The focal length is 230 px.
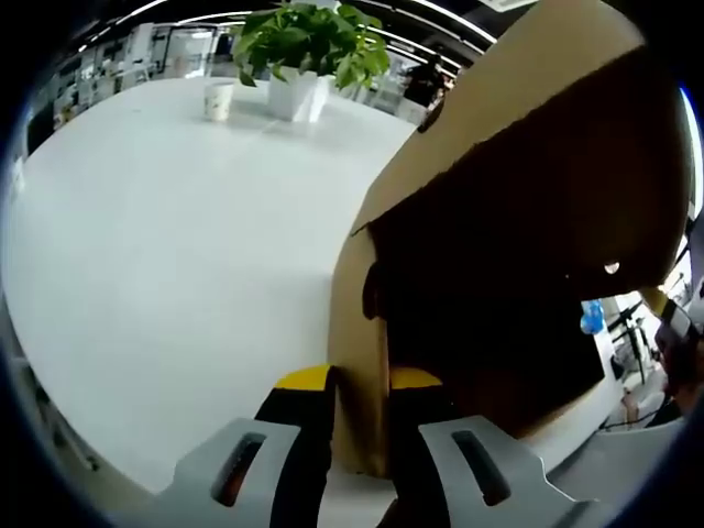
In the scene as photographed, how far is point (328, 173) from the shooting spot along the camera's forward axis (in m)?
0.329

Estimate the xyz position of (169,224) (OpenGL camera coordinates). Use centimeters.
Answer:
(-19.0, 3.7, -17.3)

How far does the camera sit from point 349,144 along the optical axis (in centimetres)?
44.0

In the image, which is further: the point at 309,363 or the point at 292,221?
the point at 292,221

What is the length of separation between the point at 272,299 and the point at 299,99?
441 mm

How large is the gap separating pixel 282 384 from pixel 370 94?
11.268ft

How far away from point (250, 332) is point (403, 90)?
300.9 centimetres

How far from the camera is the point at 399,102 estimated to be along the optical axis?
232.8cm

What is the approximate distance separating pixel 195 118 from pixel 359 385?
0.573 metres

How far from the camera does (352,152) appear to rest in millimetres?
415

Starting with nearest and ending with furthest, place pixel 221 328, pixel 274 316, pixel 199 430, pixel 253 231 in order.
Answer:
pixel 199 430, pixel 221 328, pixel 274 316, pixel 253 231

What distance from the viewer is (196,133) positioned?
0.298 metres

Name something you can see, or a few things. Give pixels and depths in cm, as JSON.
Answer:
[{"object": "white tabletop", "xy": [164, 276], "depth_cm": 14.2}]

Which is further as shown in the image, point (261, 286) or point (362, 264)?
point (261, 286)

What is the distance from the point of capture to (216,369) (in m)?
0.121

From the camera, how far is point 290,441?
1.98 inches

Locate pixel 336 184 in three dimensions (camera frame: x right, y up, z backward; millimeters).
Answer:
(-34, 110, -314)

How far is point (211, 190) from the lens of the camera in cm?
22.2
